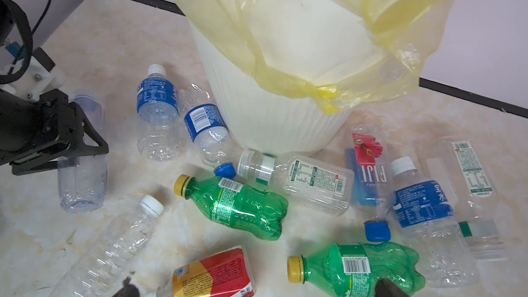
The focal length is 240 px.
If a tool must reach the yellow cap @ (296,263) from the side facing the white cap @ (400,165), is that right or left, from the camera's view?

right

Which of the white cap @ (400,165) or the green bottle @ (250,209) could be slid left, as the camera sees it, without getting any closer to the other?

the green bottle

